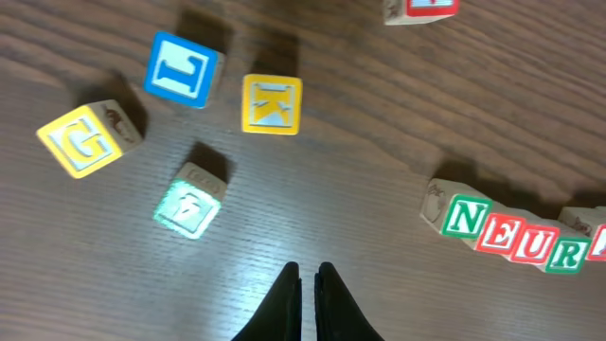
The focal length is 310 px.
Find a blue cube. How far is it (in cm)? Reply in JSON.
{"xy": [180, 70], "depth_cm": 15.2}
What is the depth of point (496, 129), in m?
0.216
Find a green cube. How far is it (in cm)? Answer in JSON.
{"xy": [189, 205], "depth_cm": 17.4}
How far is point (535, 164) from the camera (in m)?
0.229
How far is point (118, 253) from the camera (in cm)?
20.9
